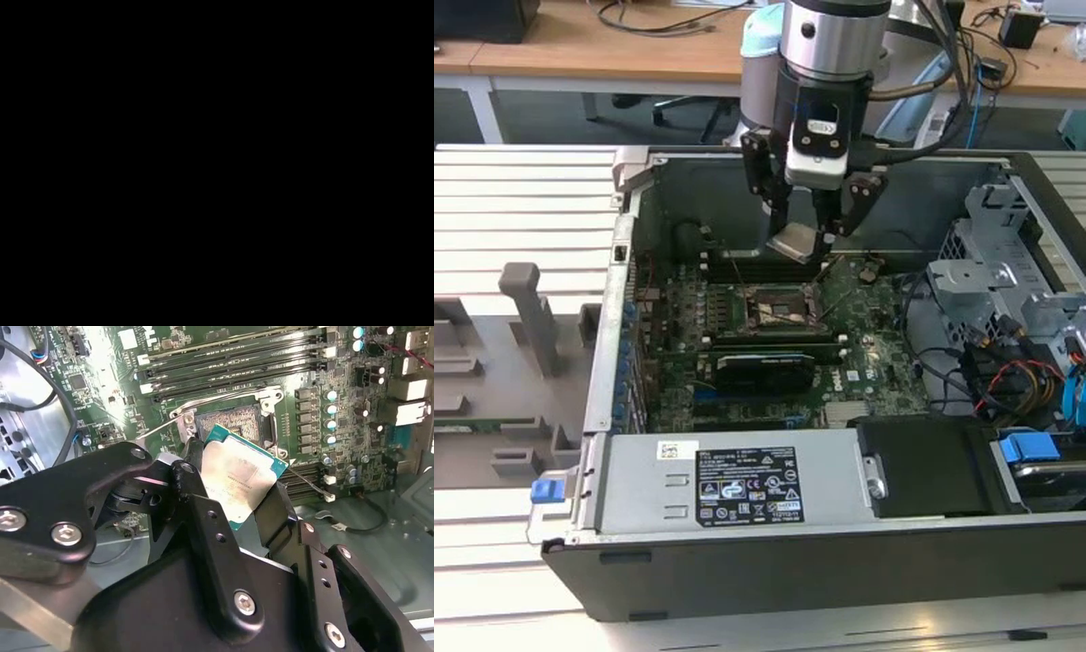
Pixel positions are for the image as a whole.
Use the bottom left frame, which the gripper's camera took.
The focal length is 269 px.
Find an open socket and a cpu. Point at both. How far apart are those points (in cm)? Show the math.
Open socket: pixel (230, 421), depth ~ 24.6 cm
Cpu: pixel (234, 477), depth ~ 14.3 cm
Difference across the image ~ 5.6 cm
Depth difference = 24.6 - 14.3 = 10.3 cm
Total distance = sqrt(difference across the image**2 + depth difference**2) = sqrt(5.6**2 + 10.3**2) = 11.7 cm
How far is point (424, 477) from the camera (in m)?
0.23
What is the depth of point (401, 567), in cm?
19.9
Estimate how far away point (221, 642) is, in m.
0.06
